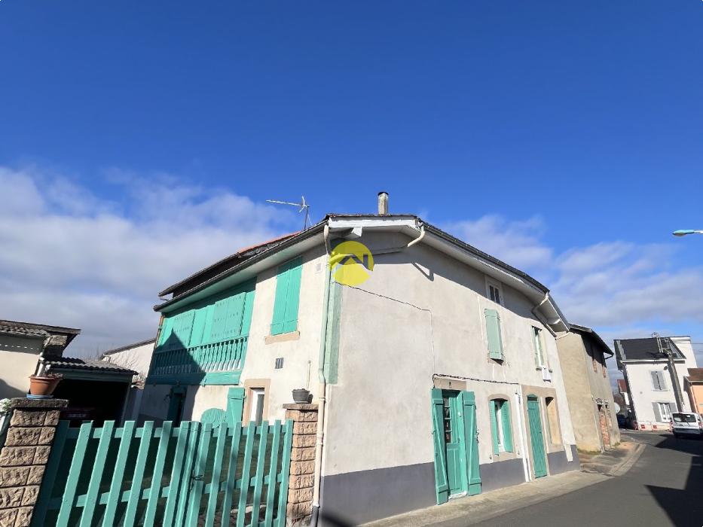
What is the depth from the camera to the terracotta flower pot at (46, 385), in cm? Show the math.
Opposite edges: (29, 379), (60, 379)
Actual size across the line of sight ≈ 32.2 cm
Size in the image = 60 − 29 = 31 px
Focal length ≈ 360 px
Distance = focal length × actual size ÷ size in the image = 360 × 32.2 ÷ 31 = 373.9 cm
